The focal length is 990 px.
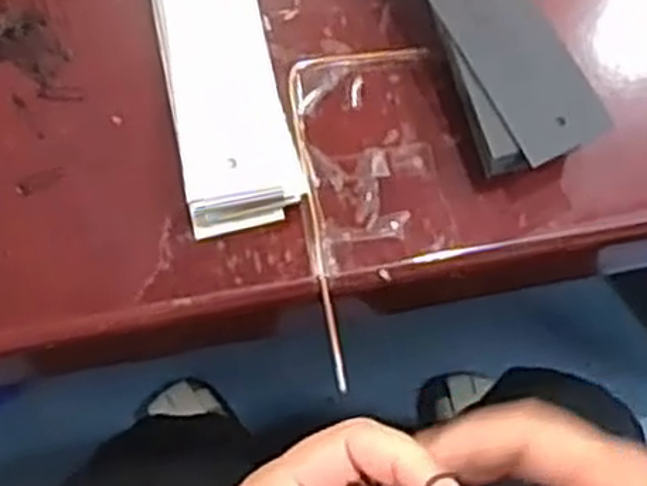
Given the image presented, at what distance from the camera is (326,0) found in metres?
0.387

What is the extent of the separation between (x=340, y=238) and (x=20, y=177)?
11.8 cm

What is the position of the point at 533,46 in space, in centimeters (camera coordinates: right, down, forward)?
(7.2, -6.6, 34.4)

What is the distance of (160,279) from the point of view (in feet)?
1.154

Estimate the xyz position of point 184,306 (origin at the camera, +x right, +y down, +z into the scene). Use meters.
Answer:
(-0.048, 0.023, 0.349)

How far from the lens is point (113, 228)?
1.184ft

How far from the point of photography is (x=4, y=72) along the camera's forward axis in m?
0.382

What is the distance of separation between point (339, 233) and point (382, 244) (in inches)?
0.63

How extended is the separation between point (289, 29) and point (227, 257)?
0.091 meters

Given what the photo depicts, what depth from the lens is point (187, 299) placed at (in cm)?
34.9

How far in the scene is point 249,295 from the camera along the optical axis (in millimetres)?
349

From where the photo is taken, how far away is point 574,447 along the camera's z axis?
1.051ft

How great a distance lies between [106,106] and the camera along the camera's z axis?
376mm

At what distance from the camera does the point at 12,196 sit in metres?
0.366

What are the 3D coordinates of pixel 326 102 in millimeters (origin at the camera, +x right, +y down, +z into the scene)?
(2, -50, 371)
